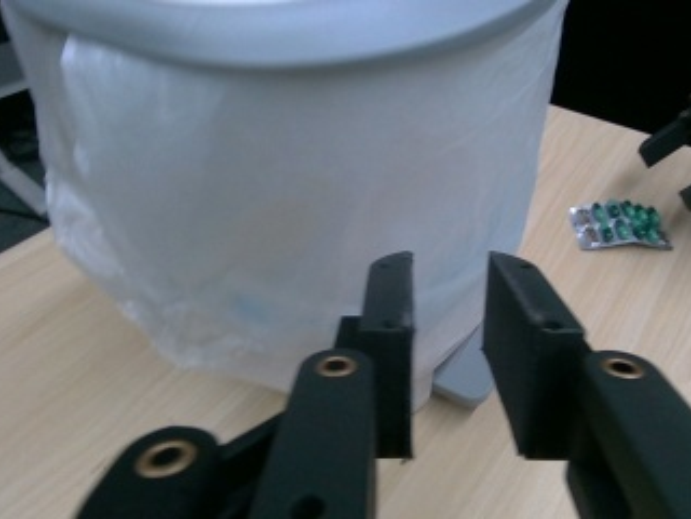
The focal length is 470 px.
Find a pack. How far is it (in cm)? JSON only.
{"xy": [622, 228], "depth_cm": 41.2}
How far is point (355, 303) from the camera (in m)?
0.189
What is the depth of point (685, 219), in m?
0.437
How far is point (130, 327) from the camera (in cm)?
36.7
